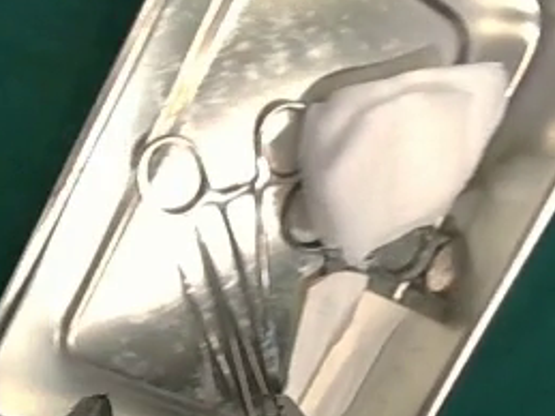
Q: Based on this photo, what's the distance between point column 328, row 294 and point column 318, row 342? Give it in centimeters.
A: Approx. 1.9 cm.
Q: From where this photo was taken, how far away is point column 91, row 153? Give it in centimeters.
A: Approx. 27.0 cm.
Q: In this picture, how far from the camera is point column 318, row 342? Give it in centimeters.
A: Approx. 31.9 cm.
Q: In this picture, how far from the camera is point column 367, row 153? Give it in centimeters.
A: Approx. 28.2 cm.
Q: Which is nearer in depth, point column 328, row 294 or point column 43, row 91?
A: Point column 43, row 91.
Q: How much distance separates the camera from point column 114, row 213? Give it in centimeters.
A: Approx. 28.0 cm.
